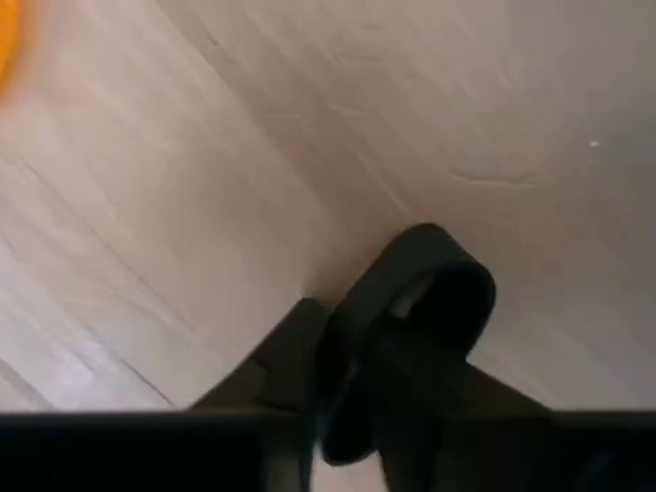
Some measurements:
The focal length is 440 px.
| depth reading for the small black clip @ (420,286) | 0.091 metres |
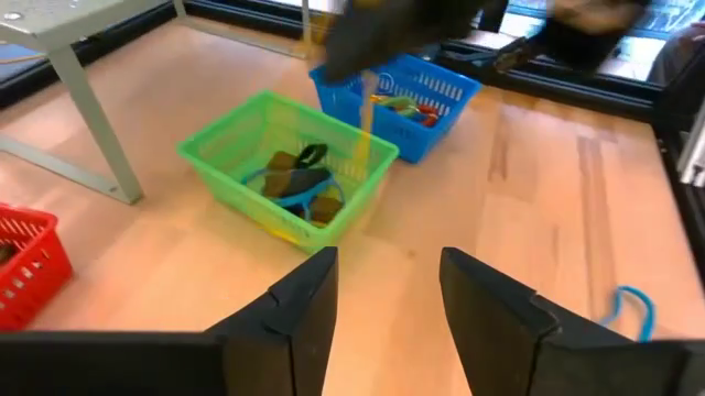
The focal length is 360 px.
| depth reading for the green basket @ (289,179) | 0.315 metres |
